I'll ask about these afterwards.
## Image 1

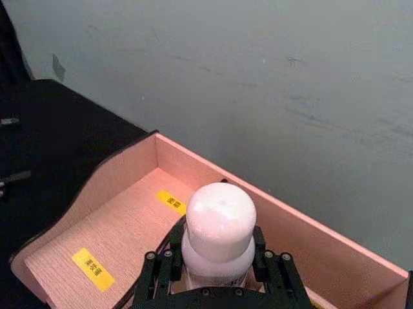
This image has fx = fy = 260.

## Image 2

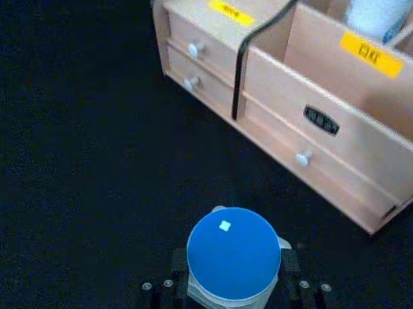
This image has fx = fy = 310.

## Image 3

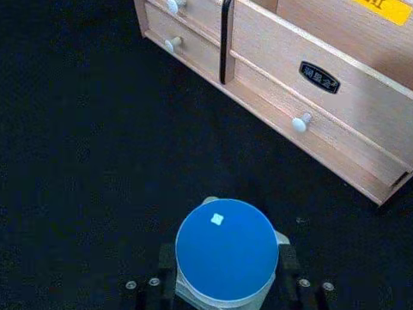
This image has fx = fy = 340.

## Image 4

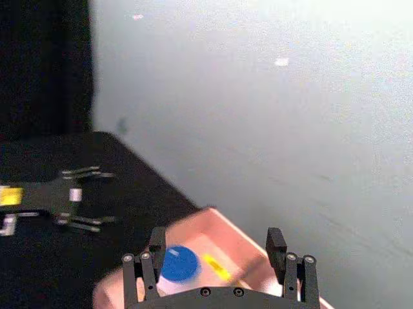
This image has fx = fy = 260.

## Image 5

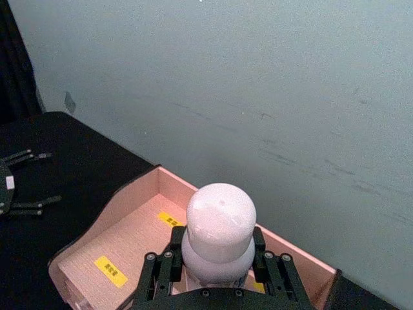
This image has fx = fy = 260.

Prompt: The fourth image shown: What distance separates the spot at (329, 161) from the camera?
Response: 37.6 centimetres.

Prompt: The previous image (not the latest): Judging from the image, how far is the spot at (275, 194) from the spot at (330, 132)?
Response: 14.9 centimetres.

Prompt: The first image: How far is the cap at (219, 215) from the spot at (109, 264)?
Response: 17.2 centimetres.

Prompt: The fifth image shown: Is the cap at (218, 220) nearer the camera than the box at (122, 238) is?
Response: Yes.

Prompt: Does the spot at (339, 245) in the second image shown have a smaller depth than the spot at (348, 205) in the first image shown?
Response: Yes.

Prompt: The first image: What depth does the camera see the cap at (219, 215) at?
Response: 11.5 centimetres.

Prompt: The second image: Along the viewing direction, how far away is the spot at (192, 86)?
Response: 32.1 centimetres.

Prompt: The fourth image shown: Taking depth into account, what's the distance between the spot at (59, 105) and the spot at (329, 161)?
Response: 84.4 centimetres.

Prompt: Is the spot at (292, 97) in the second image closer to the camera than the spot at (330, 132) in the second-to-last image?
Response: Yes.

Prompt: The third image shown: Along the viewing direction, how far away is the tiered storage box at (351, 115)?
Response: 21.9 centimetres.

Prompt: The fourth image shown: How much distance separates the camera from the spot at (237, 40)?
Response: 44.8 centimetres.

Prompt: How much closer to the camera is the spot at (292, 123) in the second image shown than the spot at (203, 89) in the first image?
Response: 13.5 centimetres.

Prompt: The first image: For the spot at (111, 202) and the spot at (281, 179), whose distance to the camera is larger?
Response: The spot at (281, 179).

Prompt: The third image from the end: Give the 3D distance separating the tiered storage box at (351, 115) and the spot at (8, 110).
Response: 28.0 centimetres.

